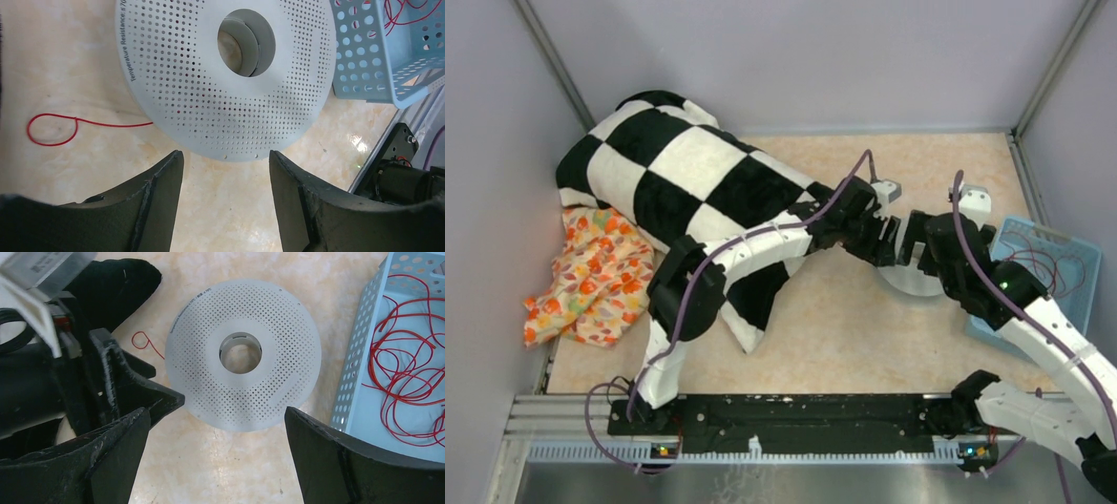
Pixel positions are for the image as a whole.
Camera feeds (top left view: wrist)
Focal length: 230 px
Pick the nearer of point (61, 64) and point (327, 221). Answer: point (327, 221)
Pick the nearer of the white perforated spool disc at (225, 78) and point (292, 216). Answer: point (292, 216)
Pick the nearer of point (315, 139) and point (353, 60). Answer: point (353, 60)
